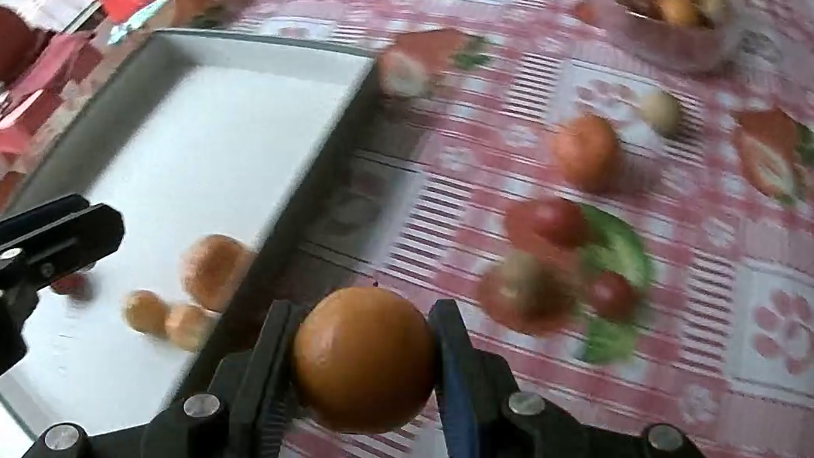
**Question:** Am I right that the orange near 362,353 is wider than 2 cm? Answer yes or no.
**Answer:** Yes

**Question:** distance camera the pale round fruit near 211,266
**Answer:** Around 21.5 cm

